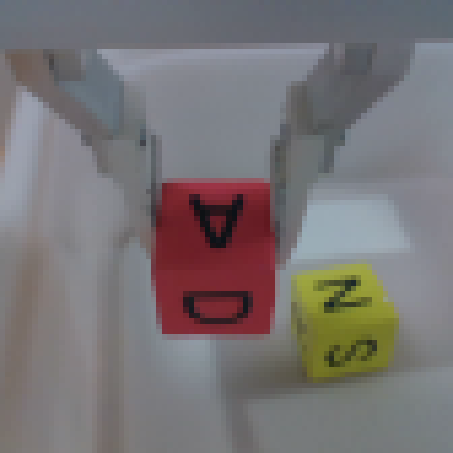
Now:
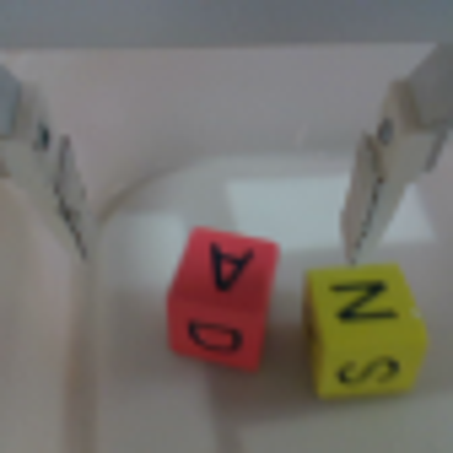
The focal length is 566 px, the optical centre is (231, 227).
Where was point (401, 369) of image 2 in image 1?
[379, 347]
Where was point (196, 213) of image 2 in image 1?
hidden
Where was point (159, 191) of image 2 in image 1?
hidden
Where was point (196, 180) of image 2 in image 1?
hidden
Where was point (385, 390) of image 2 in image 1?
[368, 370]
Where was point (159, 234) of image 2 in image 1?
hidden
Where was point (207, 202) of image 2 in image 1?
hidden
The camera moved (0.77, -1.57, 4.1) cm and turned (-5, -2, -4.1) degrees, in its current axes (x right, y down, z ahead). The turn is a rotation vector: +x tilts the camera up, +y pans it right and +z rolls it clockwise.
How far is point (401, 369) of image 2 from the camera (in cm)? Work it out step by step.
Match in image 1: (379, 347)
Lens distortion: small
Without the rotation = (379, 347) rotated by (5, 2, 4.1) degrees = (391, 308)
Shift in y = 308 - 369 = -61 px
Pixels from centre = 308 - 227 = 81 px
Depth = (focal length × move down - pixels from centre × move ahead) / shift = (566 × (-1.57) - 81 × 4.1) / (-61) = (-888.62 - 332.1) / (-61) = -1220.72 / (-61) = 20.0 cm
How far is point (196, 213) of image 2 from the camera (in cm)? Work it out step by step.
Match in image 1: hidden, so can't triangulate
Estimated depth ≈ 28.2 cm
